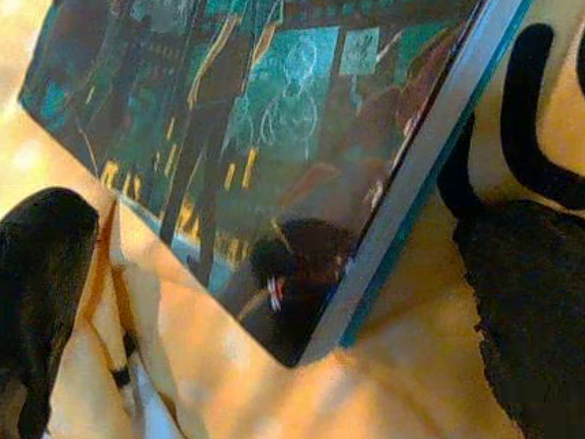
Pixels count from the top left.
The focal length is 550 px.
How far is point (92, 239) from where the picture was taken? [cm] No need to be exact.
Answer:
9 centimetres
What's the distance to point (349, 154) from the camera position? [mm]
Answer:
95 millimetres
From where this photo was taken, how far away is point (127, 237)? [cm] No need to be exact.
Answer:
15 centimetres
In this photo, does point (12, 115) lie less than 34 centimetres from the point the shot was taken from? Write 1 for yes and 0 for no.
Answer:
1
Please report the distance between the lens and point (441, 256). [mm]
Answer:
107 millimetres
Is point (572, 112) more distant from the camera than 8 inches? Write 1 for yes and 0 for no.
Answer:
0
